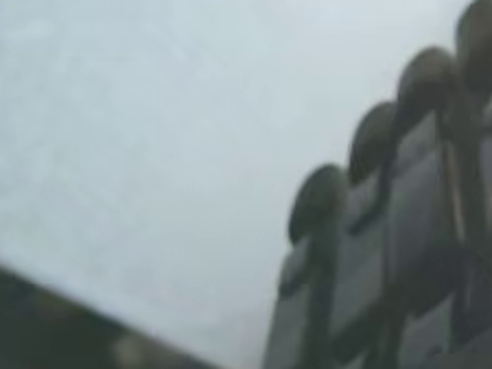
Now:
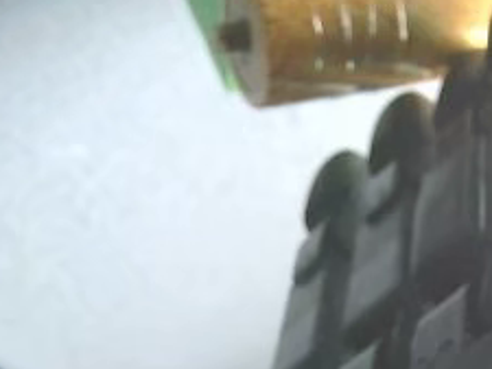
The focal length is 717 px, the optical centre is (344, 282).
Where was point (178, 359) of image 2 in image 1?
[195, 247]
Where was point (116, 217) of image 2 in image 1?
[94, 98]
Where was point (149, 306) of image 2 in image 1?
[152, 193]
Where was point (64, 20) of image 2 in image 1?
out of view
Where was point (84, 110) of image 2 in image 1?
out of view
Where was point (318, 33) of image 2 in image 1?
out of view
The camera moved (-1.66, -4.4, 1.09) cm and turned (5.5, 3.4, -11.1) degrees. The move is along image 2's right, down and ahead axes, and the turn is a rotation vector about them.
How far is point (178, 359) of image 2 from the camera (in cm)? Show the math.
Match in image 1: (195, 247)
Lens distortion: small
Corrected for the turn = (195, 247) rotated by (-5.5, -3.4, 11.1) degrees = (154, 283)
Parallax in y = 283 − 359 = -76 px
Pixels from centre = 283 − 282 = 1 px
Depth = (focal length × move down − pixels from centre × move ahead) / parallax = (717 × (-4.4) − 1 × 1.09) / (-76) = (-3154.8 − 1.09) / (-76) = -3155.89 / (-76) = 41.5 cm
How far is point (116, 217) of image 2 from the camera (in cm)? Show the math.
Match in image 1: (94, 98)
Lens distortion: small
Corrected for the turn = (94, 98) rotated by (-5.5, -3.4, 11.1) degrees = (86, 118)
Parallax in y = 118 − 217 = -99 px
Pixels from centre = 118 − 282 = -164 px
Depth = (focal length × move down − pixels from centre × move ahead) / parallax = (717 × (-4.4) − (-164) × 1.09) / (-99) = (-3154.8 − (-178.76)) / (-99) = -2976.04 / (-99) = 30.1 cm
